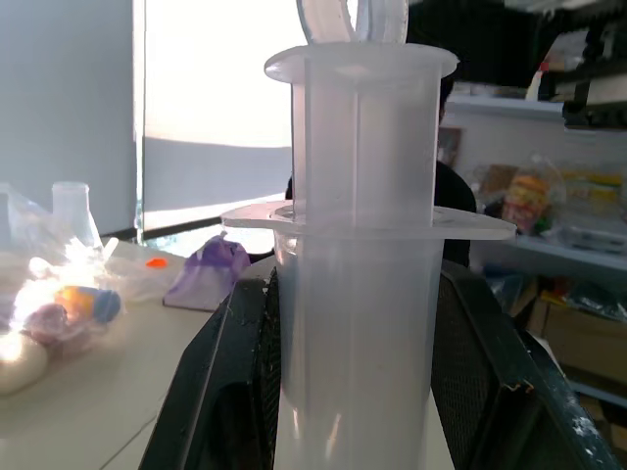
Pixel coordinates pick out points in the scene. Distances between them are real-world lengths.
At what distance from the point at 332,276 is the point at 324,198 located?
0.052 feet

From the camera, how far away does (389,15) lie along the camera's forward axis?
73 millimetres

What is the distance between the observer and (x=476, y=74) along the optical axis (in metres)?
0.147

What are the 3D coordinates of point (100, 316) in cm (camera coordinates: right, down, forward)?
(-22.7, 8.3, 40.1)

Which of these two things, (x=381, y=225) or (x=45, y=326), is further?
(x=45, y=326)

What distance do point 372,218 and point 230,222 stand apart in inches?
1.13

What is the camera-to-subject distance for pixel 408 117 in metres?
0.073

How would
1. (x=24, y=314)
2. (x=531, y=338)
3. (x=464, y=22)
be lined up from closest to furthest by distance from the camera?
(x=531, y=338), (x=464, y=22), (x=24, y=314)

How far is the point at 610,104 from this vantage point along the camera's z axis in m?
0.129

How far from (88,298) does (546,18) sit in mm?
442

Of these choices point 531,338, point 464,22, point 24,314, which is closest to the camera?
point 531,338

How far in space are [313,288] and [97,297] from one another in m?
0.404

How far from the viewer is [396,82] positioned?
0.071 metres

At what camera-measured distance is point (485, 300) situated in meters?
0.072

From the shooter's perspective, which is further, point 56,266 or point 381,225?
point 56,266

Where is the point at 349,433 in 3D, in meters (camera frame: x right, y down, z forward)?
(0.008, 0.045, 0.087)

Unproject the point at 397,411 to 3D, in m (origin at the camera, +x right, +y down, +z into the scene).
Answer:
(0.018, 0.039, 0.086)

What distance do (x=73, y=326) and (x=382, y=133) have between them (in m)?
0.411

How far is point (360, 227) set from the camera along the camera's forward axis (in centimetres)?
7.5

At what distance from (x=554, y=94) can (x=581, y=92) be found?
0.013 metres

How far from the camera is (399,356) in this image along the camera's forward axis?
0.272ft

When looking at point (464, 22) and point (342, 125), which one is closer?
point (342, 125)

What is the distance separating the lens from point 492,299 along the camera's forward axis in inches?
2.83
